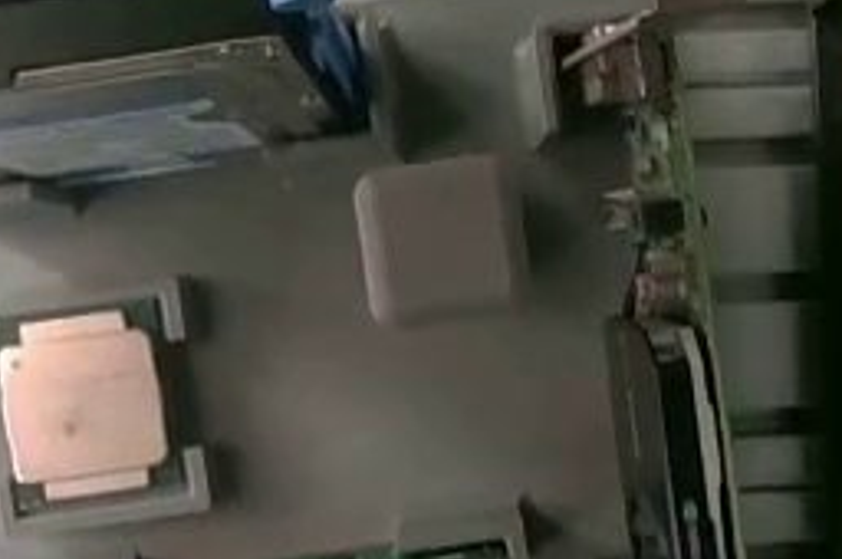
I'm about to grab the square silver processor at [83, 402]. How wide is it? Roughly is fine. 4 centimetres
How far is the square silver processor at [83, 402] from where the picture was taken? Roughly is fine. 35 centimetres
